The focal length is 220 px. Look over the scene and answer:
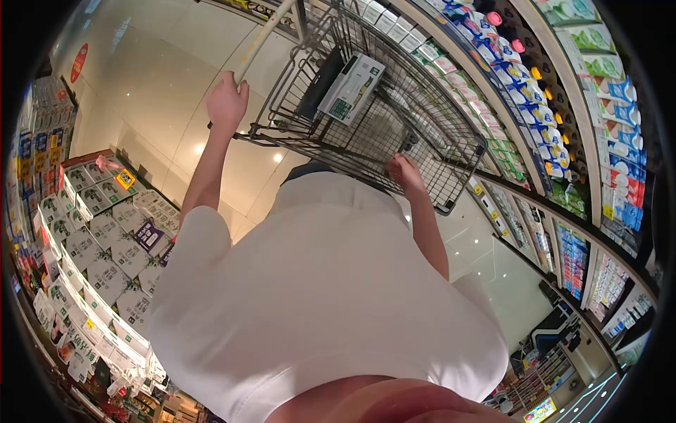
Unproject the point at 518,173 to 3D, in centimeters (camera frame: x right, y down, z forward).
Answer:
(79.4, -17.4, 69.3)

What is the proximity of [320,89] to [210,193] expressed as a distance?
1.673ft

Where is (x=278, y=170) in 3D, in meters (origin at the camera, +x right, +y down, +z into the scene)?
(-0.398, -0.288, 1.424)

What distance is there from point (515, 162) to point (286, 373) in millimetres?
992

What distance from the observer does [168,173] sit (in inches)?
49.04

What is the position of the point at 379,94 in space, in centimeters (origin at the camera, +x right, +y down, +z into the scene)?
(19.9, -55.9, 90.5)

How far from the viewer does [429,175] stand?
3.138 feet

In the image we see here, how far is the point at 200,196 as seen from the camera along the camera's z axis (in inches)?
14.09

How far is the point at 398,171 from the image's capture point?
2.133 feet

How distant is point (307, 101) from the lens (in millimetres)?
645

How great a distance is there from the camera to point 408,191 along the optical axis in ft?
1.839

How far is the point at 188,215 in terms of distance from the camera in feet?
0.929

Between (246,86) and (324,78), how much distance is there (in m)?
0.308

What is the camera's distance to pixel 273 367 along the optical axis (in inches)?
5.26

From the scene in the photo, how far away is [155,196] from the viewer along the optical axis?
122.7 cm
